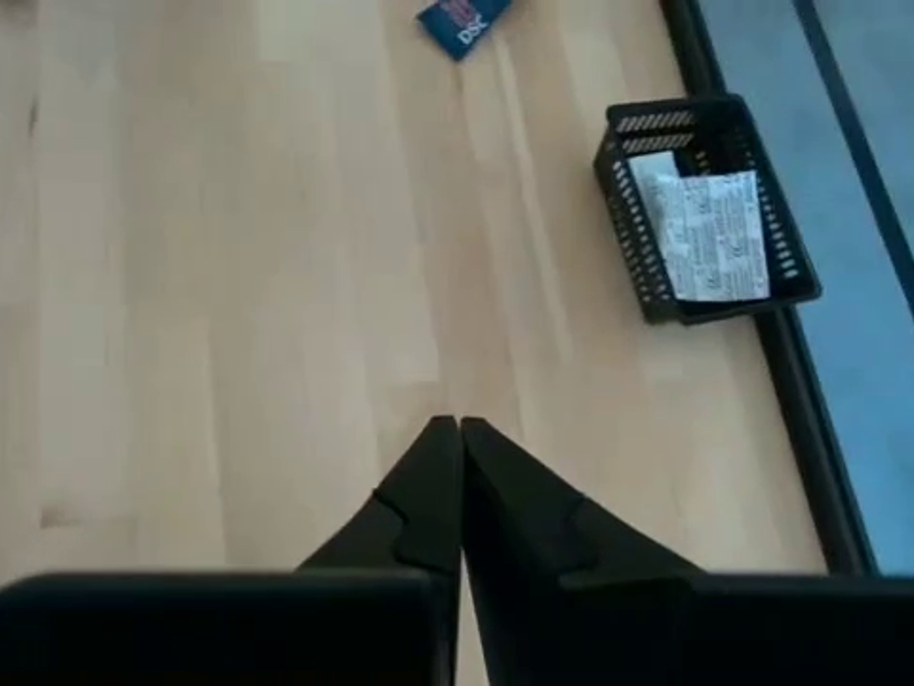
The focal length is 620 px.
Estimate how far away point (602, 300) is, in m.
0.43
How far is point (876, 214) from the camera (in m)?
1.63
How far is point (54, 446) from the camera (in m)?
0.34
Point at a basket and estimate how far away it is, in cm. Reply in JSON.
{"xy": [701, 126], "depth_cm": 44.7}
